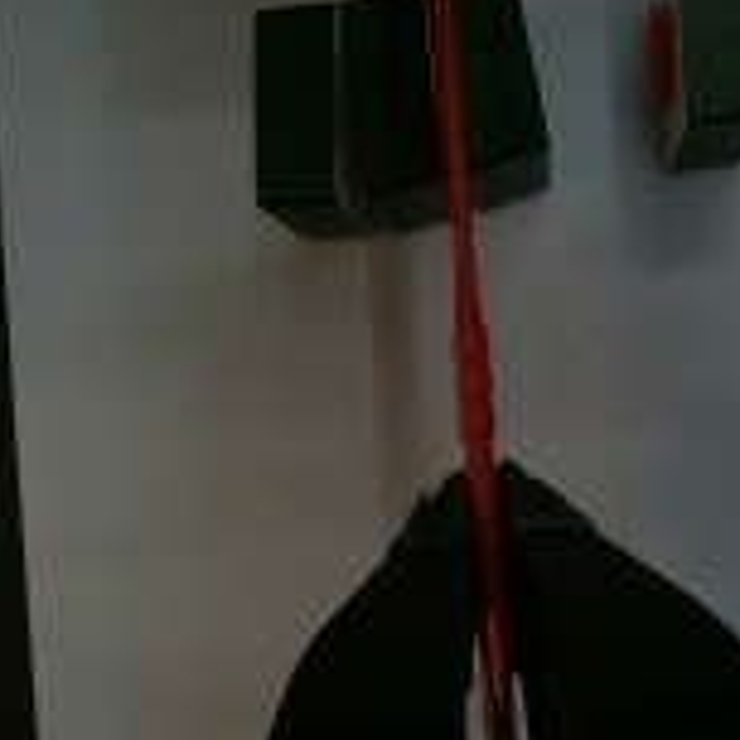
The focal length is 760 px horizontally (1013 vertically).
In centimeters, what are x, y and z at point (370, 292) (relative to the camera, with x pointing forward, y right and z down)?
(23.0, 0.1, -1.7)

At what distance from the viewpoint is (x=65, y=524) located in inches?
9.87

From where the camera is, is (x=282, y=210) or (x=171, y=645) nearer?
(x=282, y=210)

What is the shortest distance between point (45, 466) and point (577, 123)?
0.603 ft

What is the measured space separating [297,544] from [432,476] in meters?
0.045

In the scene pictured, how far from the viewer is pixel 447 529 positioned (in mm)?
111

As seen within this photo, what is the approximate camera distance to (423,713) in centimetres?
7.5

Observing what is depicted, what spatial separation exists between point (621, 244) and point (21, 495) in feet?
0.646

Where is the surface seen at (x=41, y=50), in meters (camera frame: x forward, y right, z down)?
(0.257, -0.103, -0.075)

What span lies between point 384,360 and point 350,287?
1.9 cm

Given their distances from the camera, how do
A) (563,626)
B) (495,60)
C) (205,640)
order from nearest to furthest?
1. (563,626)
2. (495,60)
3. (205,640)

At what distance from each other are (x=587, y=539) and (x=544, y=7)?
15.3cm

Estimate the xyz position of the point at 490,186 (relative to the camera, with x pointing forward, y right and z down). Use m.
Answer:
(0.200, 0.032, -0.036)

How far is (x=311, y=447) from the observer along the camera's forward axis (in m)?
0.233

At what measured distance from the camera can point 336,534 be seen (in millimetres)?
230

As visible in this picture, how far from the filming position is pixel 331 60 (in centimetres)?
19.1

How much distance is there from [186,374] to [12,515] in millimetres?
69

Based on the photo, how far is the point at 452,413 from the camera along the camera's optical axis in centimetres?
22.4

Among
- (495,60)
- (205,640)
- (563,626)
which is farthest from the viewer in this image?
(205,640)

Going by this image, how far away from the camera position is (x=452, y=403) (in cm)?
22.4

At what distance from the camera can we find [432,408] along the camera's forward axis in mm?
225
